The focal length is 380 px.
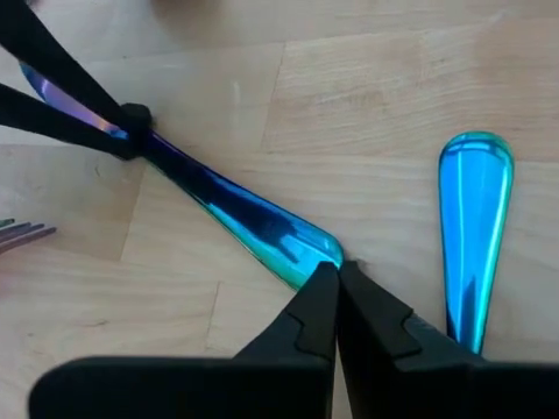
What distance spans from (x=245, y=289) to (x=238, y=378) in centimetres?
8.8

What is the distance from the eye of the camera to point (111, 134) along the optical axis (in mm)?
151

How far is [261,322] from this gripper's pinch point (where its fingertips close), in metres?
0.028

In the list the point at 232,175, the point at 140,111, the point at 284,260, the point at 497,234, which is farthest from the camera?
the point at 140,111

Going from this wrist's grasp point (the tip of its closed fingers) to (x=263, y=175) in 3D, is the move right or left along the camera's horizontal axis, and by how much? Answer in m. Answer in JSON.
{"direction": "left", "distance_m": 0.021}

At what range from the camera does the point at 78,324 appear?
0.486ft

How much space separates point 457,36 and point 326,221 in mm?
70

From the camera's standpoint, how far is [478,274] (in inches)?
3.59

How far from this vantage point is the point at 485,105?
105 mm

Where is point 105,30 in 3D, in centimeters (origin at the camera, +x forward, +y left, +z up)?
(19.1, 8.6, 8.8)

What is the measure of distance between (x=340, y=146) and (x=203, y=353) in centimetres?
8.0

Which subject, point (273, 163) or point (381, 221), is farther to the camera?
point (273, 163)

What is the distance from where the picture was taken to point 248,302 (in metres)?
0.120

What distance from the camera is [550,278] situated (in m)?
0.088

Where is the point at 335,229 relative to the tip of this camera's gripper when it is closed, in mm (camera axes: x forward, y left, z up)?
(6, -1, 13)

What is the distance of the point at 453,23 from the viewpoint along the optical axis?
0.378 ft

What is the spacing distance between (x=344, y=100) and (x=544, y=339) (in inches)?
3.45

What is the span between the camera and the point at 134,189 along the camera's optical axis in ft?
0.506

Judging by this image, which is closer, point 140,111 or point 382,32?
point 382,32

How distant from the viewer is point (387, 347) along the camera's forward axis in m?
0.061

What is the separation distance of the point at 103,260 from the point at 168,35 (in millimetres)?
101

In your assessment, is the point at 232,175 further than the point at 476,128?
Yes

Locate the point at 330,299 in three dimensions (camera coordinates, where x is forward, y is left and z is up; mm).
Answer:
(79, -11, -19)

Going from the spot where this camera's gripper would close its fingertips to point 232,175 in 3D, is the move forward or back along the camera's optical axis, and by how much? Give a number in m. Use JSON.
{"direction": "forward", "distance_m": 0.027}

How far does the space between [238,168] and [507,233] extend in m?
0.087

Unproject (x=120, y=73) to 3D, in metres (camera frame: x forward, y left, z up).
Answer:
(0.177, 0.073, 0.062)

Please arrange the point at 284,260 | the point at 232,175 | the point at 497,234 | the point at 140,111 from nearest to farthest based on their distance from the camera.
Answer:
the point at 497,234 → the point at 284,260 → the point at 232,175 → the point at 140,111
